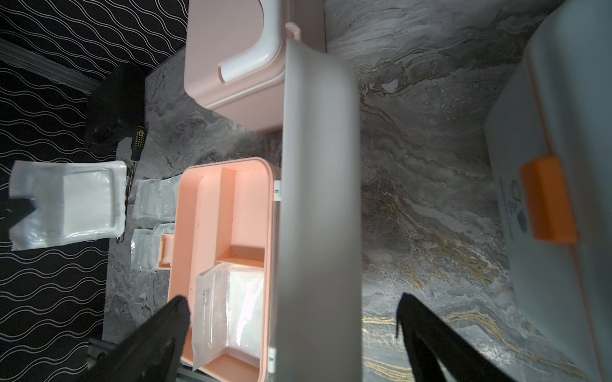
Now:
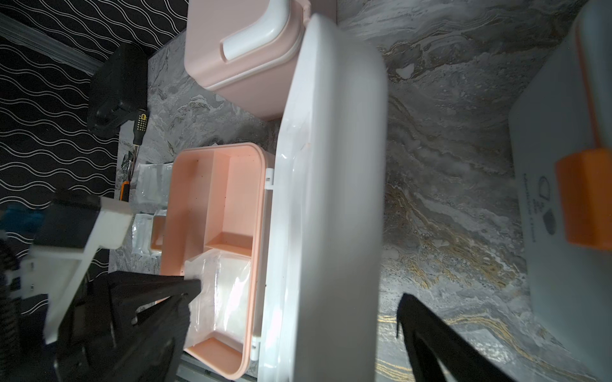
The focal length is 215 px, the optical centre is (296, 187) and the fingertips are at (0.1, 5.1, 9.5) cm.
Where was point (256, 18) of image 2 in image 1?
[252, 45]
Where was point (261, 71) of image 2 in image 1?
[257, 90]
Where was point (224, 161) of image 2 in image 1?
[231, 176]
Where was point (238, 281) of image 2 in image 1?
[250, 293]
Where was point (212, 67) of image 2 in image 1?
[211, 88]
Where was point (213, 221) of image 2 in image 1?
[222, 236]
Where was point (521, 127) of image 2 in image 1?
[494, 136]
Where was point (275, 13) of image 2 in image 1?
[269, 39]
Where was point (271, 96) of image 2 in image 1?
[267, 113]
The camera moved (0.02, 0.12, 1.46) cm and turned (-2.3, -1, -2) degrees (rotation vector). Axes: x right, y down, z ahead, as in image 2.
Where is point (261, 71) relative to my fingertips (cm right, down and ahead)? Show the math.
Same point in image 1: (257, 90)
Lens distortion: small
With the camera's turn undone = (257, 90) rotated by (2.3, 1, 2) degrees = (264, 78)
Shift in y = 78 - 71 = 7 px, too small to triangulate
Depth by eye ≈ 24.1 cm
Right of the camera ≈ -4.0 cm
Down from the camera ≈ -12.1 cm
Offset = (right, down, depth) - fingertips = (-4.0, -12.1, 24.1) - (0.1, 5.1, 9.5) = (-4.1, -17.2, 14.6) cm
Would the fingertips close on that exact spot? no
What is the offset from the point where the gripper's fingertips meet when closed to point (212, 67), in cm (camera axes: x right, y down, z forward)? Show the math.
Same point in image 1: (211, 88)
Lens distortion: small
With the camera's turn undone = (211, 88) rotated by (2.3, 1, 2) degrees = (217, 75)
Shift in y = 75 - 67 = 8 px, too small to triangulate
Depth by eye ≈ 24.3 cm
Right of the camera ≈ -9.5 cm
Down from the camera ≈ -12.6 cm
Offset = (right, down, depth) - fingertips = (-9.5, -12.6, 24.3) - (0.1, 5.1, 9.5) = (-9.6, -17.7, 14.8) cm
Would the fingertips close on that exact spot? no
